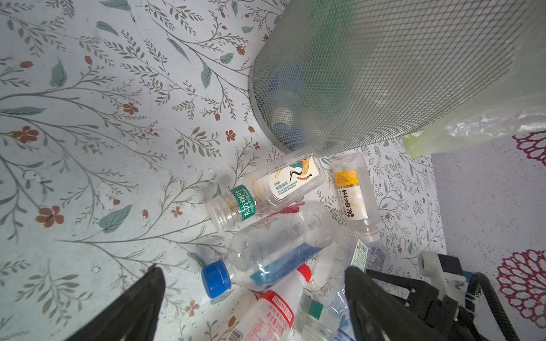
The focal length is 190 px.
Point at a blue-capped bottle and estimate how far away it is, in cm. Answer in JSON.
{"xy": [275, 244], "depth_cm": 21.5}
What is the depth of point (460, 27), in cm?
11.8
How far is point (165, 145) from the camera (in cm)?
23.9
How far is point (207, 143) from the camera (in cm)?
26.6
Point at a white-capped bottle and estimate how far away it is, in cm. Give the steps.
Position in the image: (287, 178)
Endpoints: (254, 170), (277, 211)
Apparent size = √((277 - 254)² + (211 - 170)²) = 47 px
Real size ≈ 5.7 cm
Distance from the camera = focal length · real size / apparent size = 190 · 5.7 / 47 = 23.0 cm
